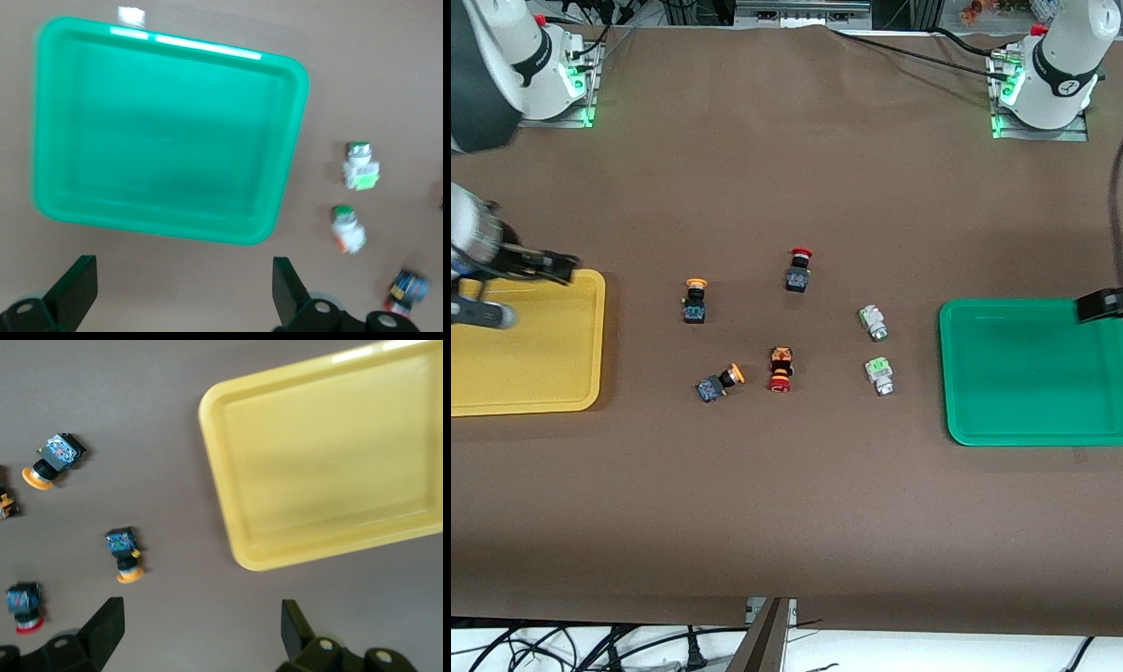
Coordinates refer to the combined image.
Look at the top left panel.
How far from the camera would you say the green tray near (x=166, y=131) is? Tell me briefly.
The green tray near (x=166, y=131) appears at a camera distance of 40.6 centimeters.

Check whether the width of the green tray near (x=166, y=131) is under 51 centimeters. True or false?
true

